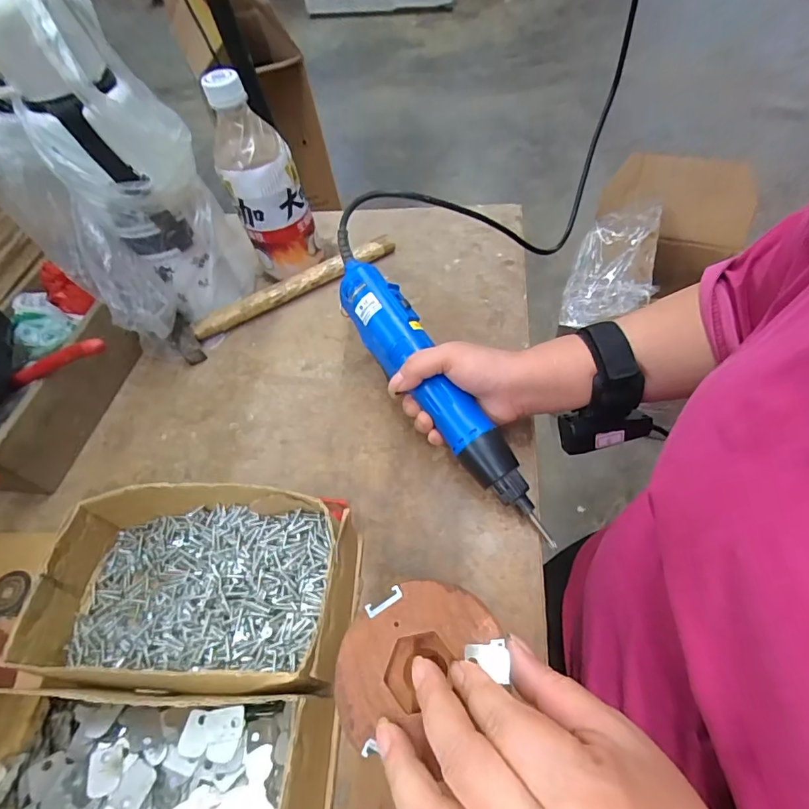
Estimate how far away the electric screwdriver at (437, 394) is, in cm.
36.7
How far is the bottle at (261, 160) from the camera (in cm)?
45.9
